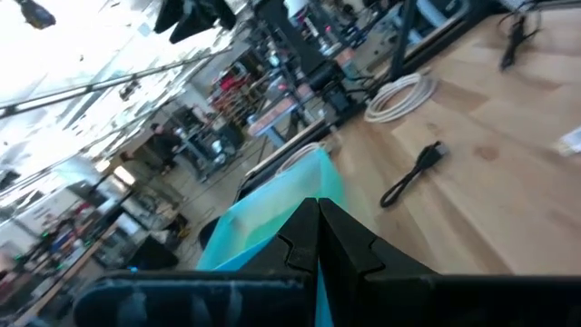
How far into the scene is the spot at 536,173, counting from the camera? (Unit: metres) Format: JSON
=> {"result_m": 0.27}
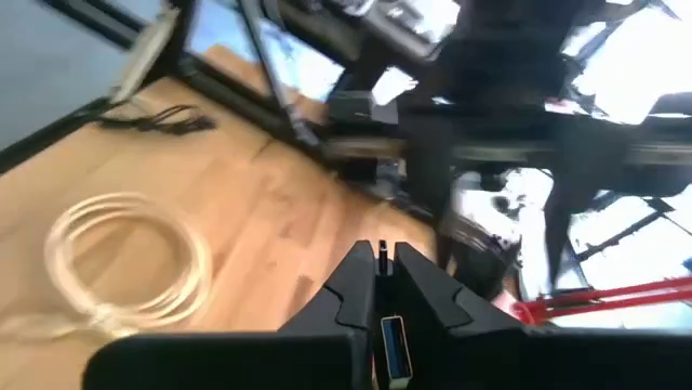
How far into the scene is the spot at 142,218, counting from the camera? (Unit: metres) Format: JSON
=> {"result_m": 0.39}
